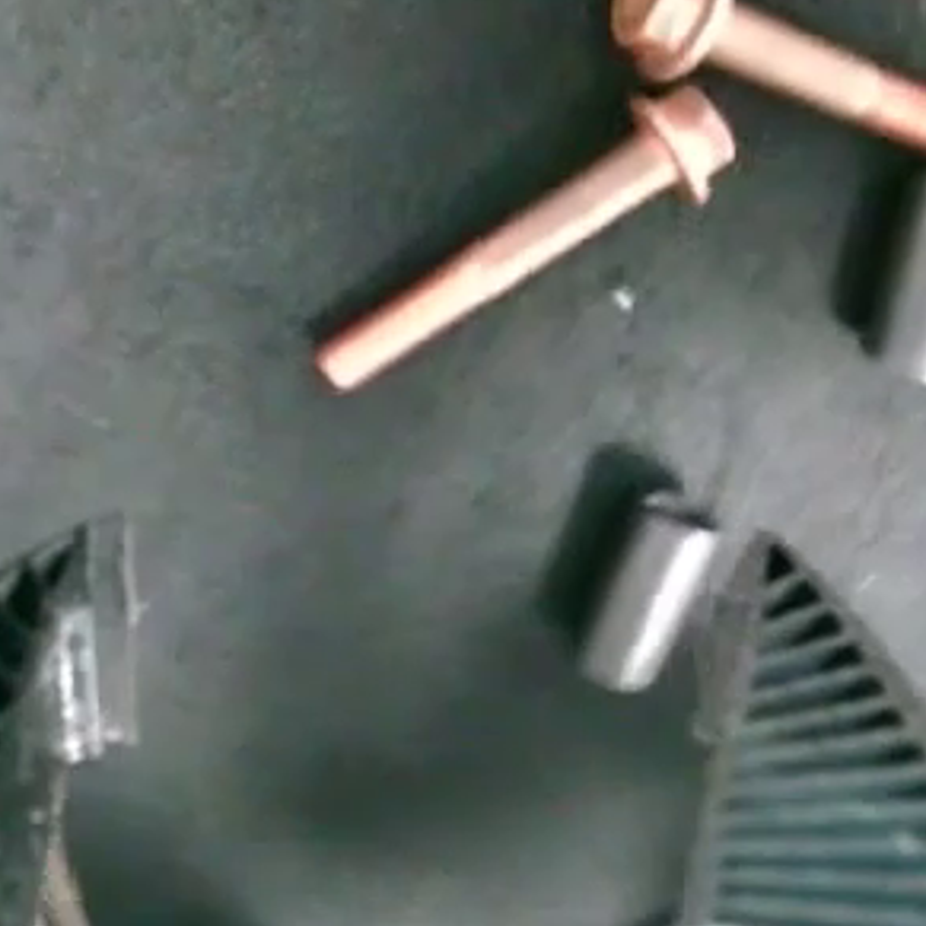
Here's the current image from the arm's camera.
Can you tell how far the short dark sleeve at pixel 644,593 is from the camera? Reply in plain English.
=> The depth at the short dark sleeve at pixel 644,593 is 25.2 centimeters.
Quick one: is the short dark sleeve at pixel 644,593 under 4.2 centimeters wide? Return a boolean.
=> true
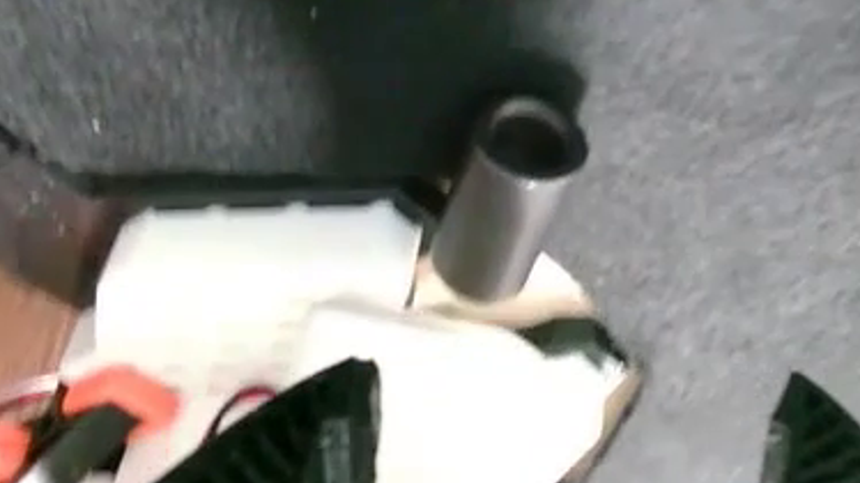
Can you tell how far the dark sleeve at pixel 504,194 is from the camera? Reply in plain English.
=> The depth at the dark sleeve at pixel 504,194 is 15.5 centimeters.
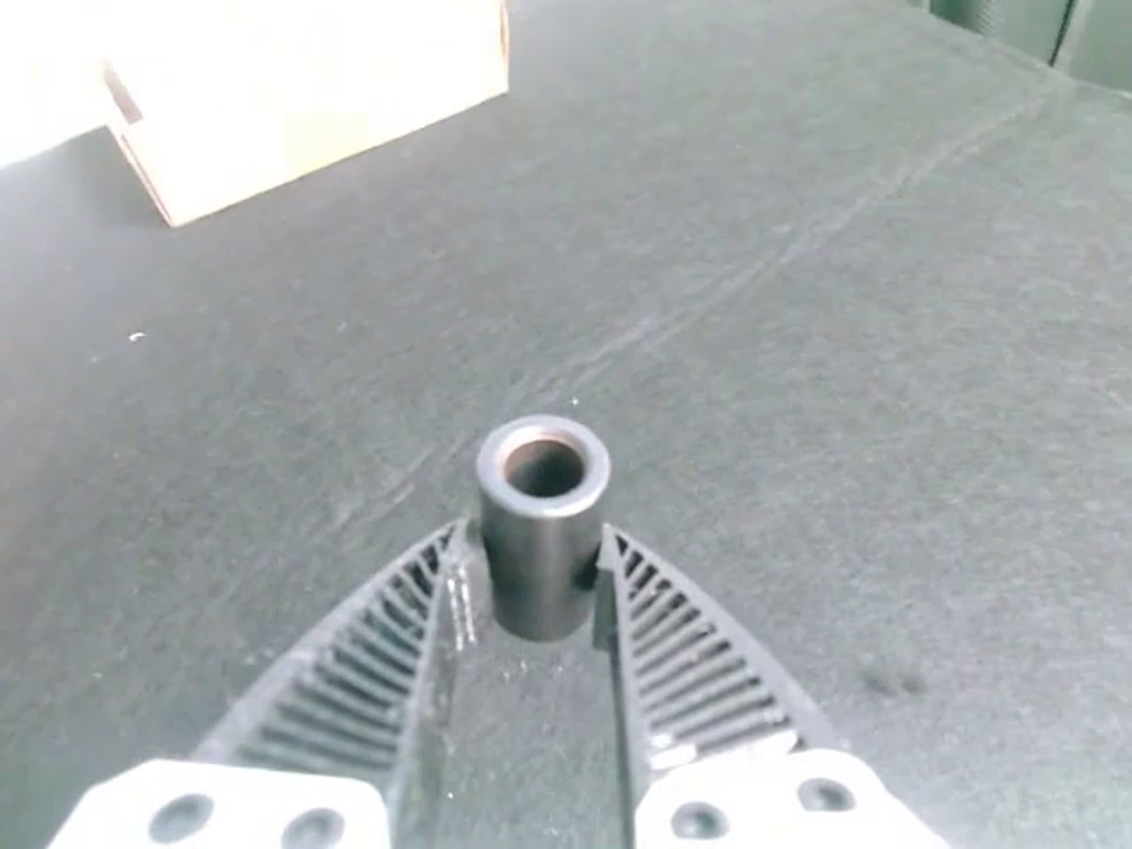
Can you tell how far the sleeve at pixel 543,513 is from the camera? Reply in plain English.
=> The depth at the sleeve at pixel 543,513 is 10.9 centimeters.
